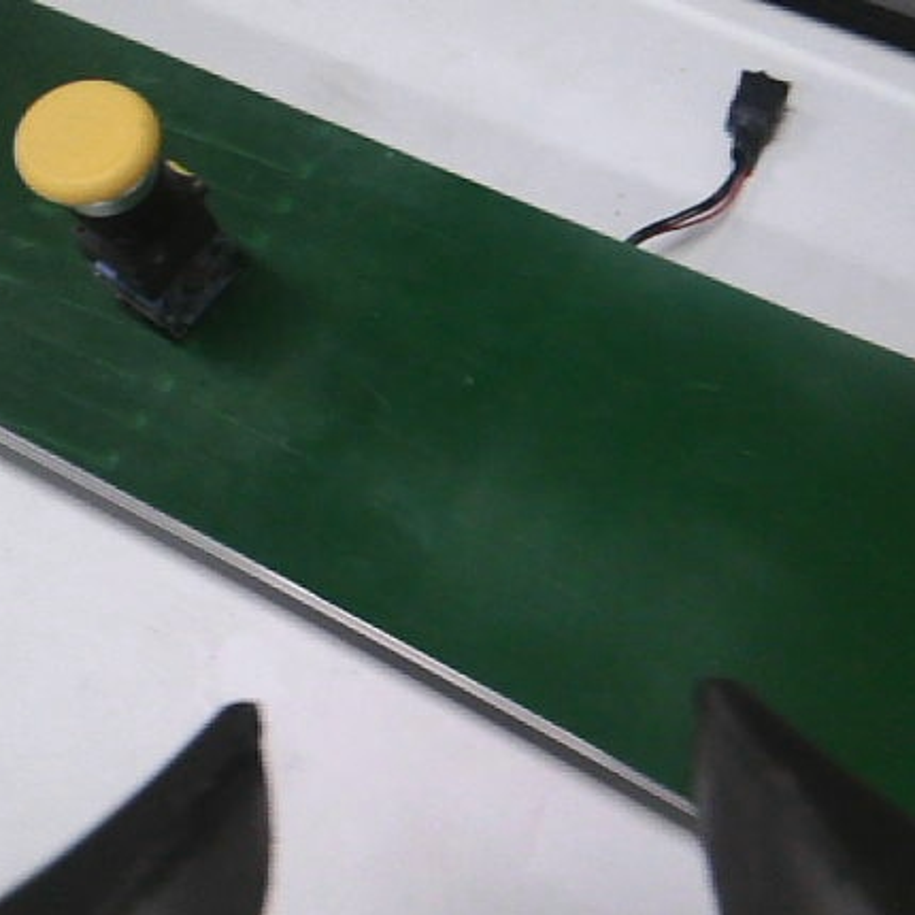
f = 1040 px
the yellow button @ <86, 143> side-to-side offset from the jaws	Left: 3.7 in.
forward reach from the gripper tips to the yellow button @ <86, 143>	6.6 in.
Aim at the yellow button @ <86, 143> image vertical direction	Up.
